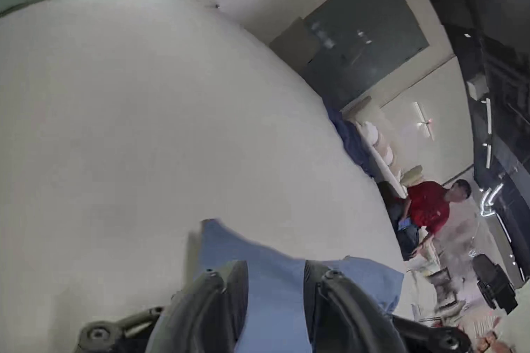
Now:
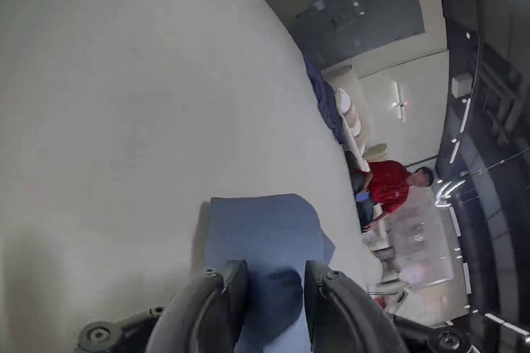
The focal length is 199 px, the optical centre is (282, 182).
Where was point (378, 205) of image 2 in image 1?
[423, 228]
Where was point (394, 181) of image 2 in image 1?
[433, 201]
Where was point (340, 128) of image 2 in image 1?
[369, 161]
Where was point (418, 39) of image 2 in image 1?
[425, 53]
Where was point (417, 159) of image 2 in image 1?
[455, 173]
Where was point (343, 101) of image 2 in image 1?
[371, 133]
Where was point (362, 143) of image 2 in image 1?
[398, 170]
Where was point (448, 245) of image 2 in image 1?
[501, 253]
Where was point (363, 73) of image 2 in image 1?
[383, 101]
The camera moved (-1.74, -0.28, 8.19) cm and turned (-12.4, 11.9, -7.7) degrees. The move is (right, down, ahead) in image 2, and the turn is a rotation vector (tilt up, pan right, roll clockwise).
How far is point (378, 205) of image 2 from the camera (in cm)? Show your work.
In image 1: (423, 228)
Lens distortion: too large to triangulate
Depth by eye: about 184.9 cm
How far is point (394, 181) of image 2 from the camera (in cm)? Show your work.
In image 1: (433, 201)
Lens distortion: too large to triangulate
Depth by eye: about 172.0 cm
